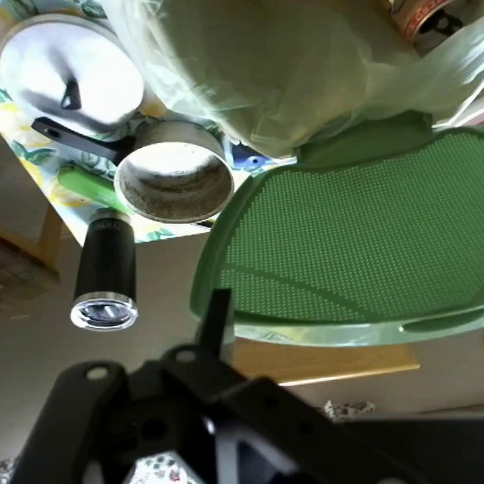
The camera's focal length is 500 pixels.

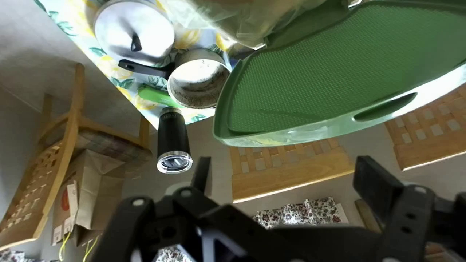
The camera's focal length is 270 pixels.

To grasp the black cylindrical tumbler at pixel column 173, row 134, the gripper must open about 0.08m.
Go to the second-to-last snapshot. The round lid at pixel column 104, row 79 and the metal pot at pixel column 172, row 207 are 0.24m apart.
